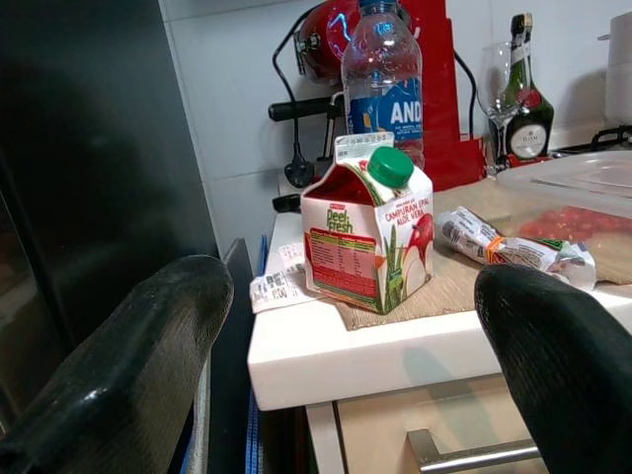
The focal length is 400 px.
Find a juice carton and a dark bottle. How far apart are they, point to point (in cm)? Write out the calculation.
Juice carton: at (367, 212), depth ≈ 23.0 cm
Dark bottle: at (527, 133), depth ≈ 65.2 cm
Difference in the image plane ≈ 34.7 cm
Depth difference = 65.2 - 23.0 = 42.2 cm
Distance = √(difference in the image plane² + depth difference²) = √(34.7² + 42.2²) = 54.6 cm
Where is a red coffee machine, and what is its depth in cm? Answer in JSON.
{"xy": [429, 20], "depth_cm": 50.9}
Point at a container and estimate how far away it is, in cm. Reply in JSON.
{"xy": [571, 197], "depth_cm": 25.5}
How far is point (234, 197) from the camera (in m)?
0.78
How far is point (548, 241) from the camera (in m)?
0.25
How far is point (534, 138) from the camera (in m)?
0.66
